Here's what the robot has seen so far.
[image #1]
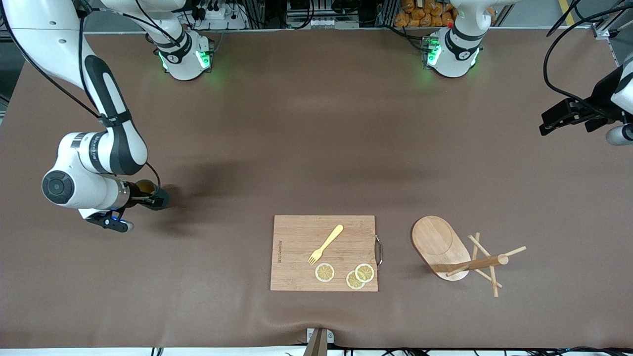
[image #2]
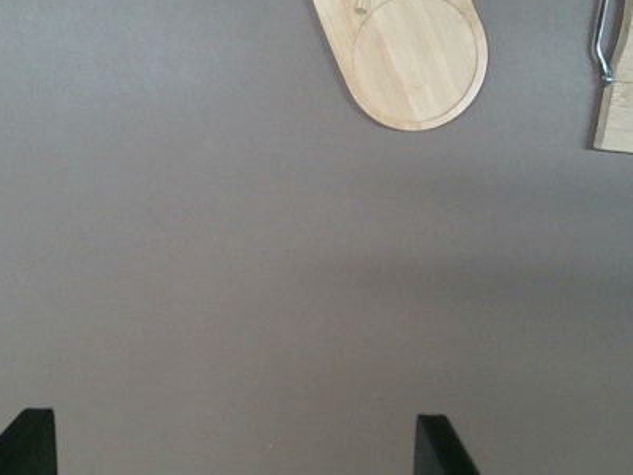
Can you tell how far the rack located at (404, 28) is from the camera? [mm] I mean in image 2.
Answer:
around 579 mm
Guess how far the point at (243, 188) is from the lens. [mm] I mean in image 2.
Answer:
around 612 mm
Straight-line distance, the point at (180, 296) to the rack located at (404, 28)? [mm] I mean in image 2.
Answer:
around 348 mm
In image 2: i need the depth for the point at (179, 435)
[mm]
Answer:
around 667 mm
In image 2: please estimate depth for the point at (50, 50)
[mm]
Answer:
around 572 mm
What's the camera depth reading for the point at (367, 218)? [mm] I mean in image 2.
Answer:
around 626 mm
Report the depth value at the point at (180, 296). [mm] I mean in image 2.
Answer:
around 633 mm
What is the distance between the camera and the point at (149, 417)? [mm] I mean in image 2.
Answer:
around 660 mm
